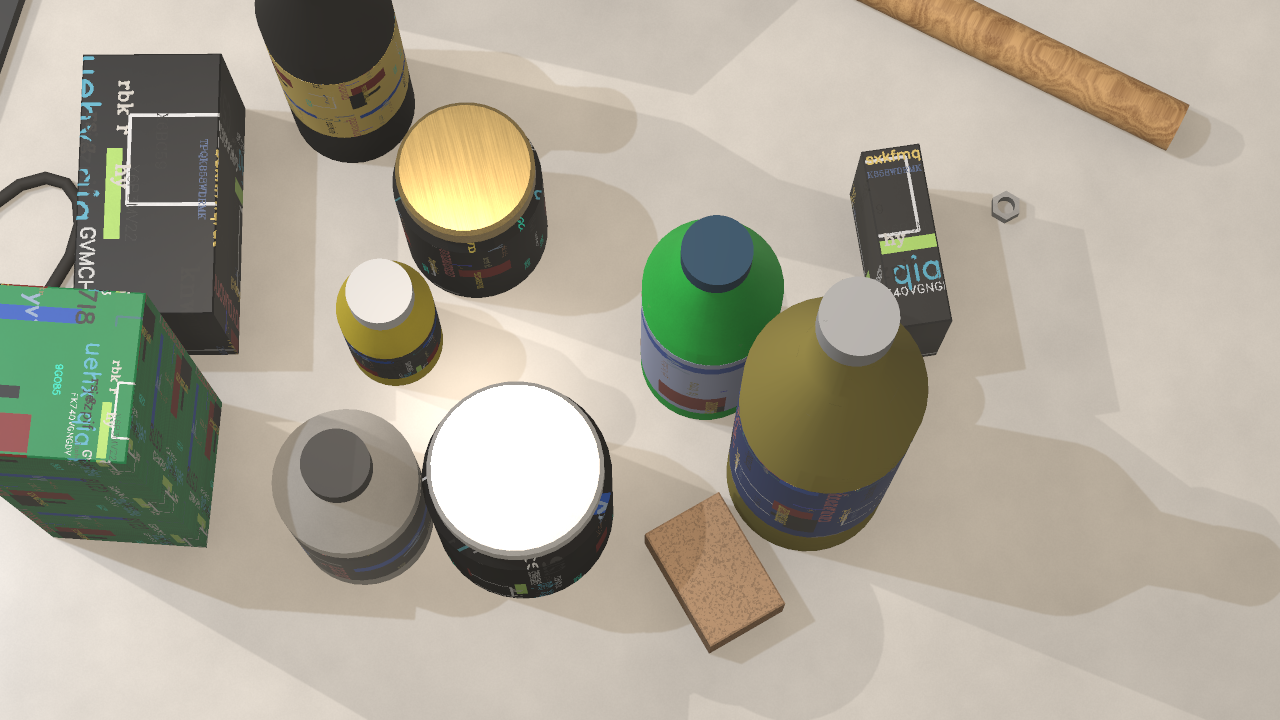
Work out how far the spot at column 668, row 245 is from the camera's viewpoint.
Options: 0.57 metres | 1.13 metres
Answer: 1.13 metres
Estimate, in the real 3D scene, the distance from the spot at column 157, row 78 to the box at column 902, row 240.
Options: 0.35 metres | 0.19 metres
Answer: 0.35 metres
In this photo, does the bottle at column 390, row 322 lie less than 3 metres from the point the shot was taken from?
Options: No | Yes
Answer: Yes
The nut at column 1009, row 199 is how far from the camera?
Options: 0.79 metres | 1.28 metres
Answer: 1.28 metres
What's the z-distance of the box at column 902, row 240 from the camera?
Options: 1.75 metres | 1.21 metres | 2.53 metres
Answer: 1.21 metres
